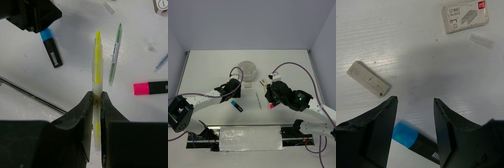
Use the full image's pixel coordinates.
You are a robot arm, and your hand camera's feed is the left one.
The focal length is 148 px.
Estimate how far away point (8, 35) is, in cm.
40.6
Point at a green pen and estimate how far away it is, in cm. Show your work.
Location: (115, 55)
Opposite edges: (109, 85), (121, 23)
Span in pixels = sqrt((121 - 109)**2 + (85 - 23)**2) = 63 px
Physical span ~ 14.5 cm
Depth = focal length * physical span / span in pixels = 148 * 14.5 / 63 = 34.1 cm
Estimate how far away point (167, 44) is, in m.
0.32
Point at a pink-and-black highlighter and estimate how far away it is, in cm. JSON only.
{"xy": [159, 87], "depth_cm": 31.3}
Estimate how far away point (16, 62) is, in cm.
40.3
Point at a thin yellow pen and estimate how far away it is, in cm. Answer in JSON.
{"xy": [97, 68], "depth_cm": 12.8}
